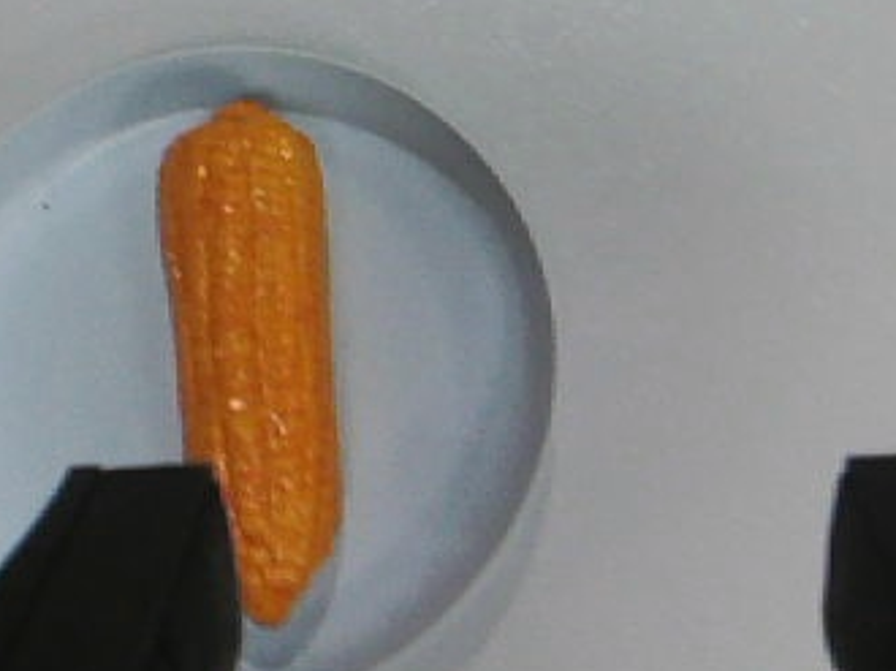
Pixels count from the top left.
width (the corn): 3.9 cm
measured depth of the corn: 34.0 cm
the corn long side: 13.9 cm
